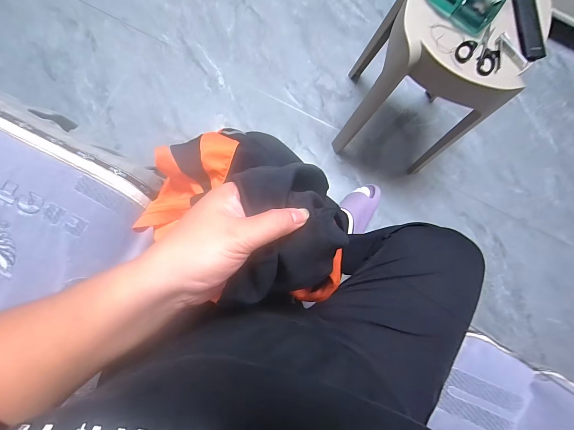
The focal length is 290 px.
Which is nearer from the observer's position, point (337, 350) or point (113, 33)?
point (337, 350)

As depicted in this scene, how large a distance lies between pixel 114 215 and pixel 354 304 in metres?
0.428

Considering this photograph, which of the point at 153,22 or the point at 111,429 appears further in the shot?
the point at 153,22

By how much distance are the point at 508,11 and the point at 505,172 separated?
640mm

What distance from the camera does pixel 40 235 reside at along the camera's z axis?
0.459 m

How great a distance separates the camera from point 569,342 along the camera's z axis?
93.8cm

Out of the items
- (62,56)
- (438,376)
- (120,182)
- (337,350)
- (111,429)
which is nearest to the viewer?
(111,429)

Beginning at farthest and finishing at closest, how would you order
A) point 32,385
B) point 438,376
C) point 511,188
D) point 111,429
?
point 511,188 > point 438,376 > point 32,385 > point 111,429

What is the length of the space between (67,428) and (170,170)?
12.51 inches

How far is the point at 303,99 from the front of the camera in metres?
0.986

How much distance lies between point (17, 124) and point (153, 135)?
1.484ft

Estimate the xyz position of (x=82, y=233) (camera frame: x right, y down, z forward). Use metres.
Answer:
(-0.331, 0.031, 0.475)

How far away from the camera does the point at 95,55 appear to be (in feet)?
3.091

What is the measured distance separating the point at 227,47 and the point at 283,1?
270 millimetres

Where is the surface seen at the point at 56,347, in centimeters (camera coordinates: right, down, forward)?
(-15.6, 9.0, 19.9)

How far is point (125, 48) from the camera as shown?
953mm

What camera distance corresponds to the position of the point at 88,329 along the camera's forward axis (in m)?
0.201

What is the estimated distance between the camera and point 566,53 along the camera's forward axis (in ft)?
4.022

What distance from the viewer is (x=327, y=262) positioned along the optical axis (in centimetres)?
27.5

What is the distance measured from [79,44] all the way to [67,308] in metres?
1.089

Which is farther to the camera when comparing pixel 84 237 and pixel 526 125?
pixel 526 125

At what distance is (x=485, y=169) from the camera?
3.474 ft

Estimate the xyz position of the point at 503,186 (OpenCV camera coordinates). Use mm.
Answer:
(773, -103, 1048)
